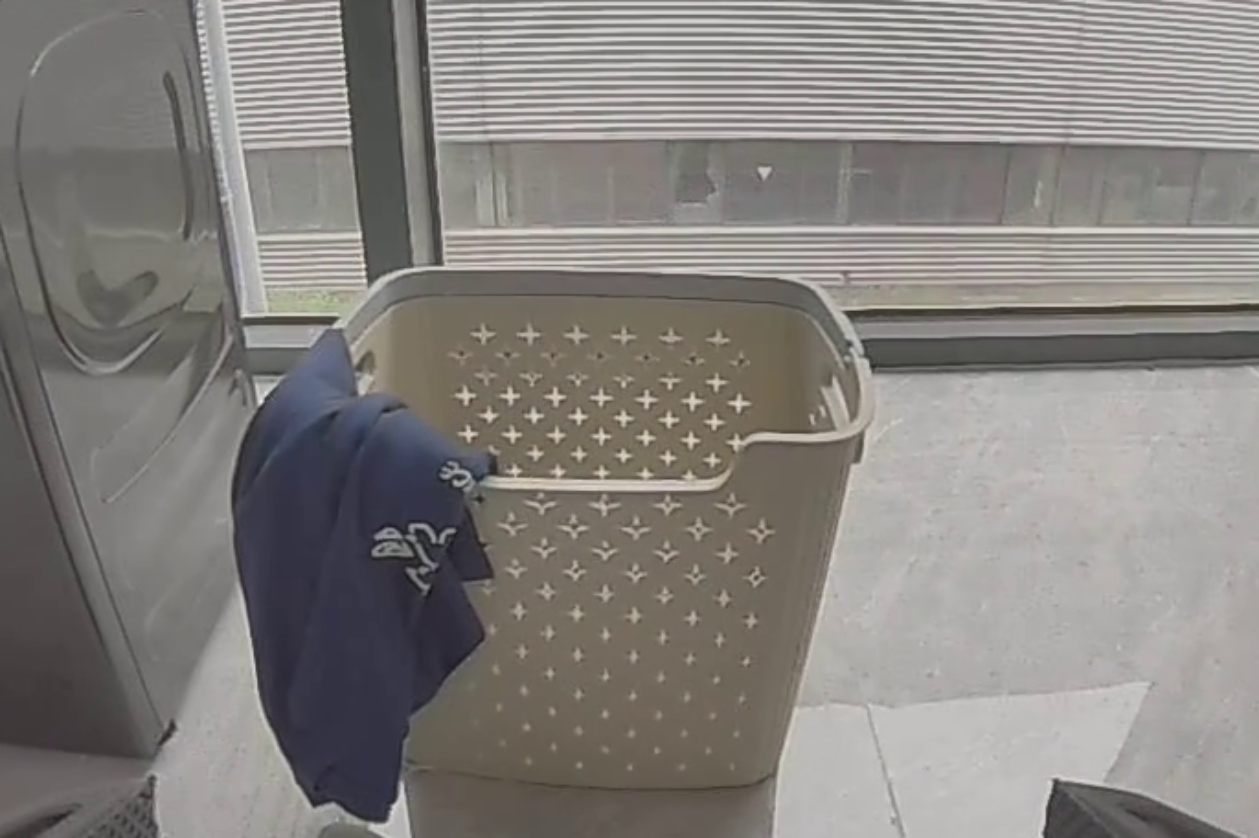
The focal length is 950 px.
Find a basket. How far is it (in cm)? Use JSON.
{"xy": [633, 526], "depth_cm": 59.4}
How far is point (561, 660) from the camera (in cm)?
65.5
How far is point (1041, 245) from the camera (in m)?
1.36
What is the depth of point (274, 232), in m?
1.33
